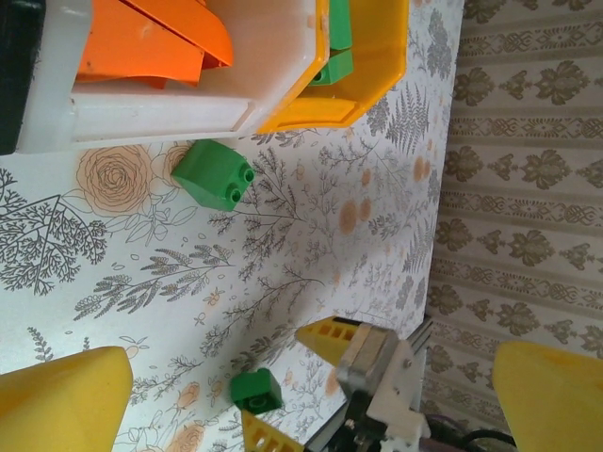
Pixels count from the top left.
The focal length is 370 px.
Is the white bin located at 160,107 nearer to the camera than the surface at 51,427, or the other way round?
the surface at 51,427
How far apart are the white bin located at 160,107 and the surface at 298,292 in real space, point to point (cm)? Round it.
23 centimetres
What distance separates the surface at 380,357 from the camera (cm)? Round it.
21 centimetres
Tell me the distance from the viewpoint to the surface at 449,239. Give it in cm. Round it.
73 centimetres
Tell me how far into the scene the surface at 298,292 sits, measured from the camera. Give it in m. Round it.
0.35 metres
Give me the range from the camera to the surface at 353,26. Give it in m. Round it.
0.28 metres
